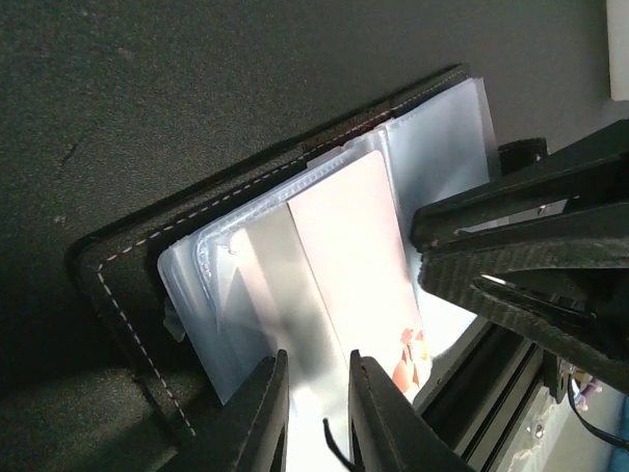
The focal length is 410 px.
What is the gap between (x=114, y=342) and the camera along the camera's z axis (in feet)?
0.26

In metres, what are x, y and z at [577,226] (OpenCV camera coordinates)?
(0.068, -0.003, 0.104)

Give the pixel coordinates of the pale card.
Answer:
[351,254]

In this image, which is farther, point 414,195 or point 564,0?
point 564,0

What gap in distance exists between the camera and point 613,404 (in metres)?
0.56

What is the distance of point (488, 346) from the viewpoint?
0.23 m

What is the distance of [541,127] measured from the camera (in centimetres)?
23.7

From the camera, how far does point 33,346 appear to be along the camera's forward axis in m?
0.07

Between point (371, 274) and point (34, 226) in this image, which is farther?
point (371, 274)

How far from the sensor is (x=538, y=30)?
219mm

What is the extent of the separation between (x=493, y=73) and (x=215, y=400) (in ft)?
0.59

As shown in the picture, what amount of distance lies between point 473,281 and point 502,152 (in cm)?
9.1

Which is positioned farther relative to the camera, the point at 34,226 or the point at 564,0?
the point at 564,0

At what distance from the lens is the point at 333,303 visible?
111 millimetres

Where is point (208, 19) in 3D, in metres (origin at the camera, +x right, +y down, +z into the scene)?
(-0.023, -0.046, 0.086)

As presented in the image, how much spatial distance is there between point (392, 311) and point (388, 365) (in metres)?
0.02

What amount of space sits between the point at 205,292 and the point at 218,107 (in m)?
0.04

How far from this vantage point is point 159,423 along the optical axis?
88mm
